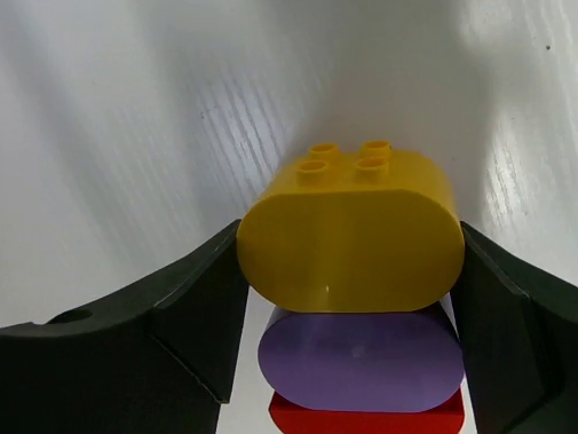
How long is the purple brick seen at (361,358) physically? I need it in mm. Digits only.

58

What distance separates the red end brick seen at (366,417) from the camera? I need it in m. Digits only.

0.135

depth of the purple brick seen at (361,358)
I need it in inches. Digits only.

4.9

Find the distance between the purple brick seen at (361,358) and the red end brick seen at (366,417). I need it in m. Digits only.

0.025

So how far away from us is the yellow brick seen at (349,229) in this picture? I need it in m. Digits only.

0.113

